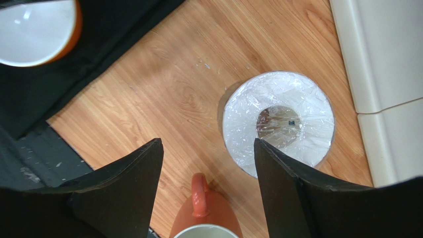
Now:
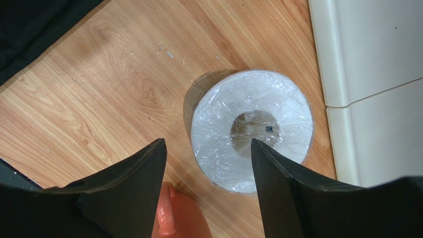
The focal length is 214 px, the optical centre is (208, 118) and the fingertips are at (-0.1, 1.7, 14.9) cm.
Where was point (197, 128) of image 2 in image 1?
[226, 124]
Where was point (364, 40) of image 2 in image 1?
[392, 48]
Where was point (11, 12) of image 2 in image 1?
[93, 37]
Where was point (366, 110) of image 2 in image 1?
[401, 118]
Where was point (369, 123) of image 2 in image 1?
[406, 130]
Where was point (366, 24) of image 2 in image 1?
[393, 33]
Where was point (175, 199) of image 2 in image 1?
[208, 193]
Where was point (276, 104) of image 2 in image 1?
[297, 99]
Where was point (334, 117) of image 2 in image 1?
[366, 124]
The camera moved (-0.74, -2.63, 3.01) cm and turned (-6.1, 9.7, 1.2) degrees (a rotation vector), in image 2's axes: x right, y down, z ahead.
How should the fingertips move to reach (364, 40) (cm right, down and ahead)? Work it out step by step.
Same point in image 1: (392, 48)
Lens distortion: small
Corrected for the turn = (392, 48) rotated by (6.1, -9.7, -1.2) degrees = (341, 29)
Parallax in x = 341 − 364 = -23 px
Pixels from centre = 341 − 208 = 133 px
Depth = (focal length × move right − pixels from centre × move ahead) ÷ parallax = (214 × (-0.74) − 133 × 3.01) ÷ (-23) = (-158.36 − 400.33) ÷ (-23) = -558.69 ÷ (-23) = 24.3 cm
Right of the camera ≈ 18.0 cm
Down from the camera ≈ -8.9 cm
From the fingertips = (right, down, depth) − fingertips = (18.0, -8.9, 24.3) − (-0.1, 1.7, 14.9) = (18.1, -10.6, 9.4) cm
Is that point where the fingertips would close? no
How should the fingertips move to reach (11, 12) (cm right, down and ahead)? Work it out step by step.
Same point in image 1: (93, 37)
Lens distortion: small
Corrected for the turn = (93, 37) rotated by (6.1, -9.7, -1.2) degrees = (31, 1)
Parallax in x = 31 − 11 = 20 px
Pixels from centre = 31 − 208 = -177 px
Depth = (focal length × move right − pixels from centre × move ahead) ÷ parallax = (214 × (-0.74) − (-177) × 3.01) ÷ 20 = (-158.36 − (-532.77)) ÷ 20 = 374.41 ÷ 20 = 18.7 cm
Right of the camera ≈ -17.4 cm
Down from the camera ≈ -9.3 cm
From the fingertips = (right, down, depth) − fingertips = (-17.4, -9.3, 18.7) − (-0.1, 1.7, 14.9) = (-17.3, -11.0, 3.8) cm
Is that point where the fingertips would close? no
